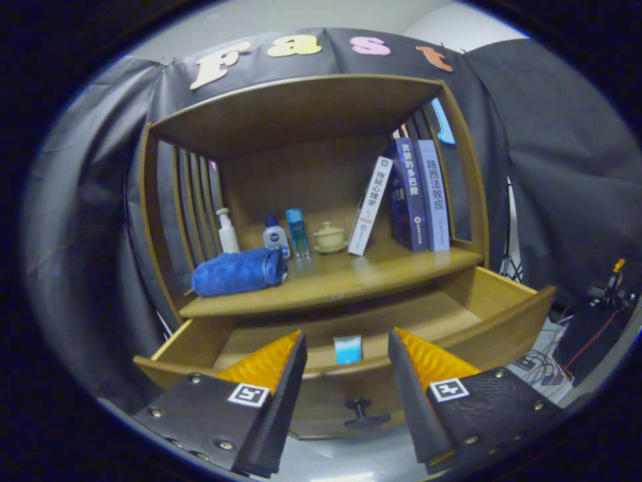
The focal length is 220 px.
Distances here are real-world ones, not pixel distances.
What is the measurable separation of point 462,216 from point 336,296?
2.328 feet

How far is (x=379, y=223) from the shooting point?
60.8 centimetres

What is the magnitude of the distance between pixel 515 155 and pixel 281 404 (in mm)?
1294

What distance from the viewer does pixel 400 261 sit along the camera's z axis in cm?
37.1

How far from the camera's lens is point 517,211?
2.508 ft

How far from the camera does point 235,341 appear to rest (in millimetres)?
374

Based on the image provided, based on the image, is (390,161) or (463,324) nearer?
(463,324)

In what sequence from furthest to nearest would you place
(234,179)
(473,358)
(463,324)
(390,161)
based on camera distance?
(234,179)
(390,161)
(463,324)
(473,358)

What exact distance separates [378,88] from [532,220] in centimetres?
103.9

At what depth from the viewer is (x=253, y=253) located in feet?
1.35

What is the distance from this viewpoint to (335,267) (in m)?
0.42

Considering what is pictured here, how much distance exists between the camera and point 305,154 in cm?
59.1

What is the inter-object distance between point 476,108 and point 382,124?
0.67 m

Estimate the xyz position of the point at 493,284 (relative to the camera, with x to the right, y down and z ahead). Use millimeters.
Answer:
(259, 74, 251)

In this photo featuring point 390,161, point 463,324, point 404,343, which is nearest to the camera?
point 404,343

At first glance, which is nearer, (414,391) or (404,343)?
(414,391)

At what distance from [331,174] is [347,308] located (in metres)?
0.42

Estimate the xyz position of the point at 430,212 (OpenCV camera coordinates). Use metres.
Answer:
(0.205, -0.064, 0.376)

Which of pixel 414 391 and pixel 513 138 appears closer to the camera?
pixel 414 391

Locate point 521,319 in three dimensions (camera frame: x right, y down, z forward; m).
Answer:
(0.219, 0.099, 0.148)

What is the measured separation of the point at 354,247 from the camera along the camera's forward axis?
0.47 metres

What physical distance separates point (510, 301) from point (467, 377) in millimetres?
259

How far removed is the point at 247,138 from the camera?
18.55 inches
